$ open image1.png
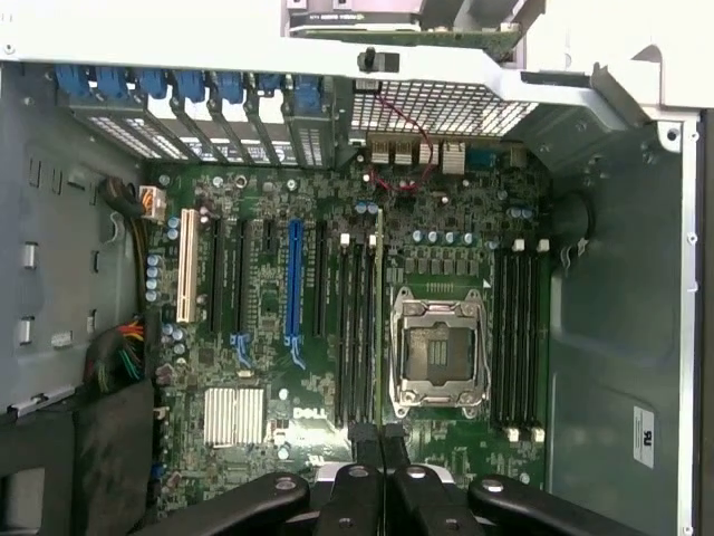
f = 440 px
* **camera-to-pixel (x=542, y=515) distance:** 8.2 cm.
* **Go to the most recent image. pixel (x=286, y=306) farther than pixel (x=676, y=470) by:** 12.2 cm.
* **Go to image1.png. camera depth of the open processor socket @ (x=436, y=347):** 34.9 cm.
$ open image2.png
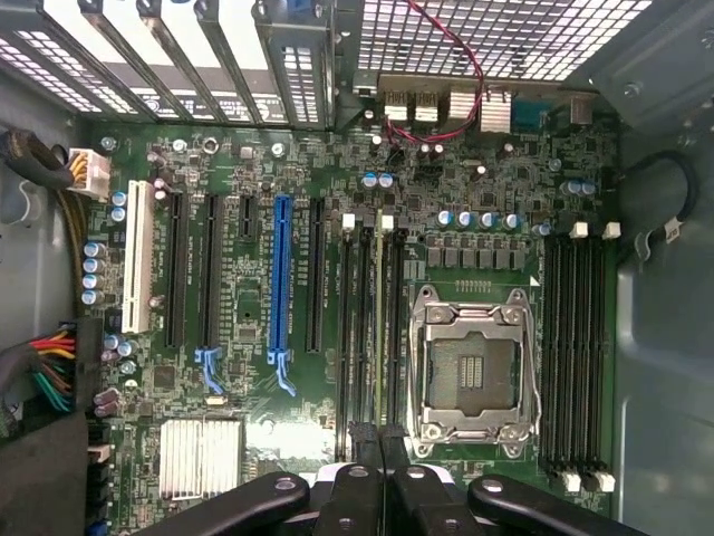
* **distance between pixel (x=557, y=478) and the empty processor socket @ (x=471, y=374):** 7.7 cm.
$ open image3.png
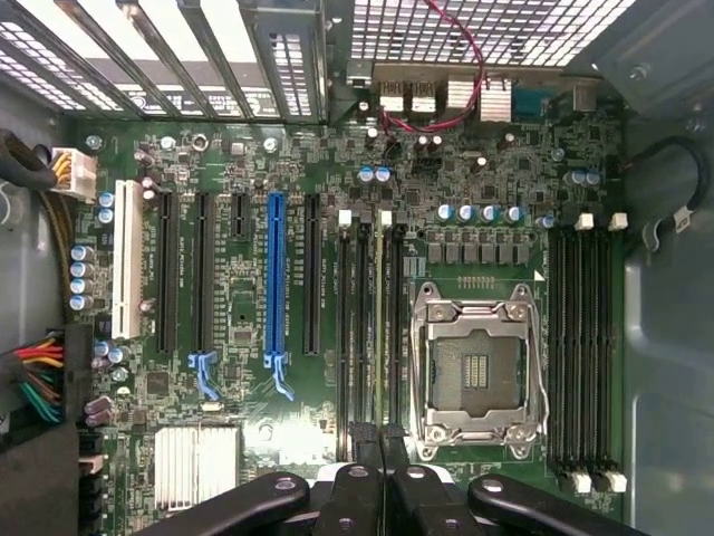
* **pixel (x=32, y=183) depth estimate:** 19.8 cm.
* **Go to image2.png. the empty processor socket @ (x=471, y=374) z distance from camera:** 26.4 cm.
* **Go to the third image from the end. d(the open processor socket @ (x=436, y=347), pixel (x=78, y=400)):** 24.4 cm.
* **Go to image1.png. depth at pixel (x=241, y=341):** 33.0 cm.
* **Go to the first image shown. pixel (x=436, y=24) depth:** 36.9 cm.
